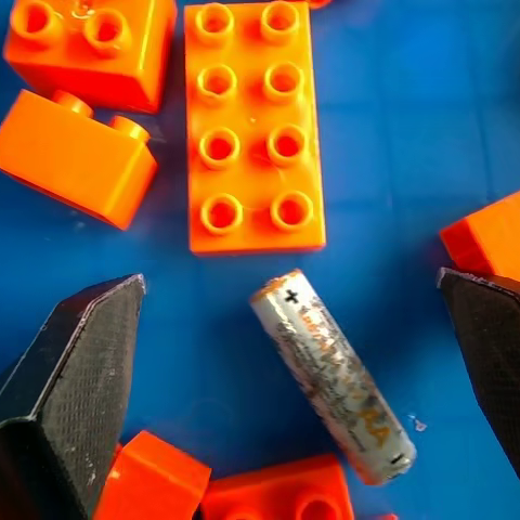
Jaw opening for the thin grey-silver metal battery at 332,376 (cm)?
1.4 centimeters
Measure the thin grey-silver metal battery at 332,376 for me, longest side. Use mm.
48 millimeters
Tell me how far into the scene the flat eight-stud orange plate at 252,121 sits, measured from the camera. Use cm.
9.3 centimeters
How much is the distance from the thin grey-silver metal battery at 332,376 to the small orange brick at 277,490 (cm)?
2.8 centimeters
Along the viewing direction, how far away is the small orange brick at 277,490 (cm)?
9.2 centimeters
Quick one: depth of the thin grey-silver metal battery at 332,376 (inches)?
3.5 inches
